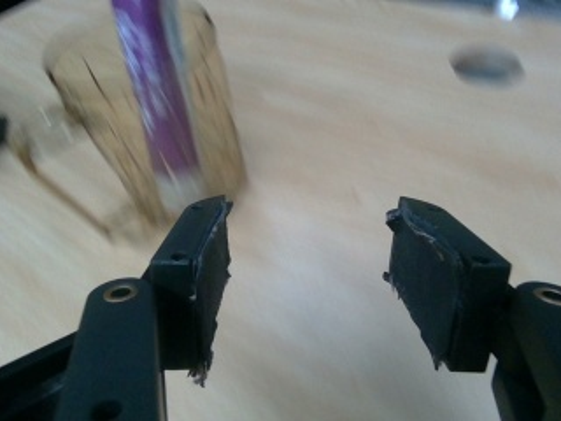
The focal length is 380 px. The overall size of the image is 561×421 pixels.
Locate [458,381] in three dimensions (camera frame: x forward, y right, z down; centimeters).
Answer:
(16.0, 7.4, 7.1)

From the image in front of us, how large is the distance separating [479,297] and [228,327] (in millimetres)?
136

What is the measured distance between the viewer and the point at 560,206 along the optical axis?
0.21 metres

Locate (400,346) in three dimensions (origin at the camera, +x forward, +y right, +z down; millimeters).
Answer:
(171, 53, 61)

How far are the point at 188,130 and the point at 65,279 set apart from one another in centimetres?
11.9

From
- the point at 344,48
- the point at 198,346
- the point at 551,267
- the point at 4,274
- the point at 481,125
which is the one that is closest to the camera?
the point at 198,346

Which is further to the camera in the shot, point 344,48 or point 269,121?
point 344,48

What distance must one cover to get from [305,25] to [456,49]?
0.458 ft

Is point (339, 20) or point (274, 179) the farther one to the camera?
point (339, 20)

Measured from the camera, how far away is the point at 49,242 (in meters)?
0.23

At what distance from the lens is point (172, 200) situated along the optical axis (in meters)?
0.19

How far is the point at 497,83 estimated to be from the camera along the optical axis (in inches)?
11.03

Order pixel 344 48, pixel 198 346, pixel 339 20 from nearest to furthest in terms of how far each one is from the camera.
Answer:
1. pixel 198 346
2. pixel 344 48
3. pixel 339 20

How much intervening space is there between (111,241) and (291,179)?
0.379 feet

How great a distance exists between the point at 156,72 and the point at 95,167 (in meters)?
0.16

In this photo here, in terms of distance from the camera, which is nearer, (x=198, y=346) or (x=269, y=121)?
(x=198, y=346)

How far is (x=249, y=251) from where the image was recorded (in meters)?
0.21

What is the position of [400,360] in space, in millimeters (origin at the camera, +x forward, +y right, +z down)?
(167, 52, 66)

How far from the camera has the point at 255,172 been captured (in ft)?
0.82

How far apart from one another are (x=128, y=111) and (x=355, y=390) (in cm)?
14.9

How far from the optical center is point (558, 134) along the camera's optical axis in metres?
0.24

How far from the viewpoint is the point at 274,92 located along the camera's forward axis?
304 millimetres

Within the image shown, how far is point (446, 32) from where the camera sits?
331mm
